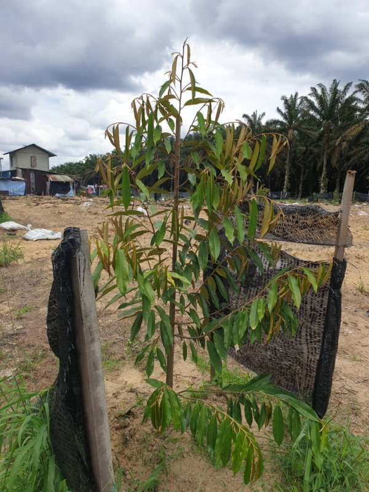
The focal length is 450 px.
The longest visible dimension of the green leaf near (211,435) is 0.6 feet.
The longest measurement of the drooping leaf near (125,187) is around 0.5 feet.
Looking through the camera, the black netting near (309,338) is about 7.6 feet away.
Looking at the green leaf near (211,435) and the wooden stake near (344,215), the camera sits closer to the green leaf.
